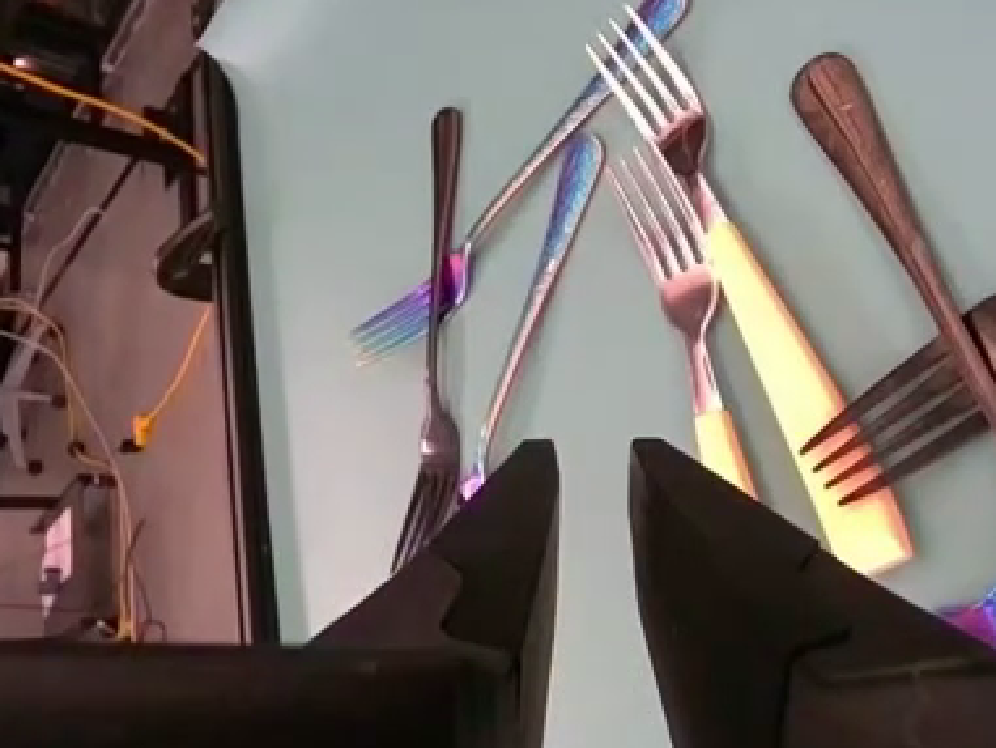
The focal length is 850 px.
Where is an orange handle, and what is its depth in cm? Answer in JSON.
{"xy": [863, 534], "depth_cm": 21.7}
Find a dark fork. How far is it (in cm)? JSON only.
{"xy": [916, 417], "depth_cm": 21.4}
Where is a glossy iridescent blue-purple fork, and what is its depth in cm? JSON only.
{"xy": [393, 328], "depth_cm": 39.5}
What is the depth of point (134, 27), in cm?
352.0
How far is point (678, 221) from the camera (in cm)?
28.1
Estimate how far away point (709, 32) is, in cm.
28.5
